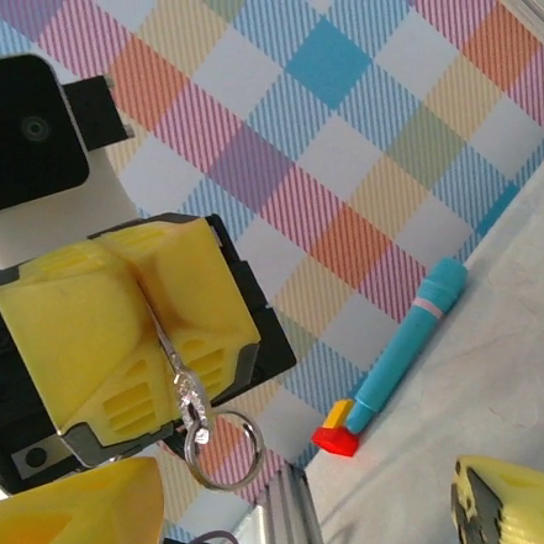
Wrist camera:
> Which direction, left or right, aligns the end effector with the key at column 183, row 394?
Left
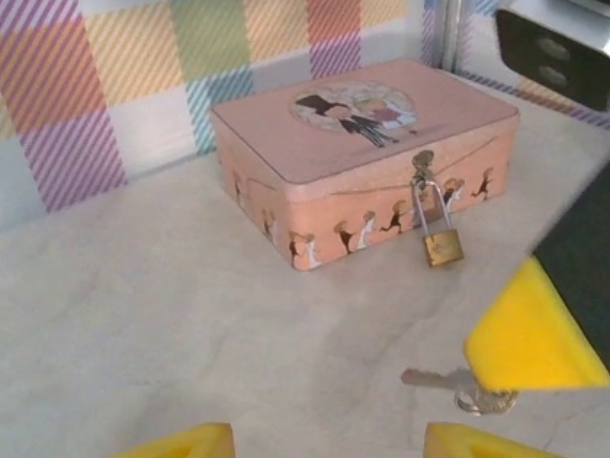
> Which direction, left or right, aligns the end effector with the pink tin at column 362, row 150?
Right
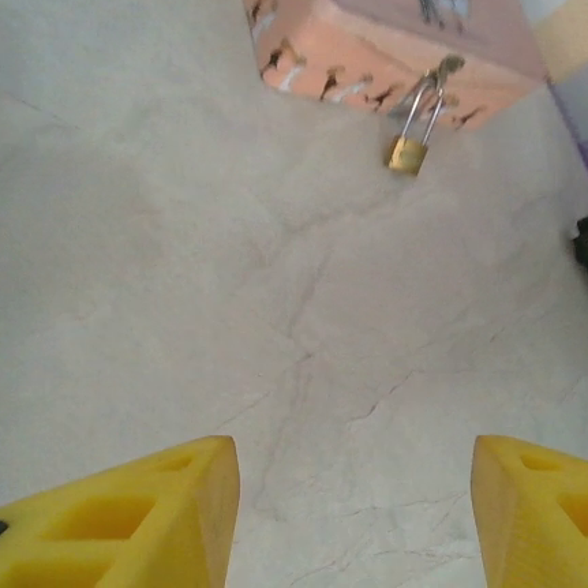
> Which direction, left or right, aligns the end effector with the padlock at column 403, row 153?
Right
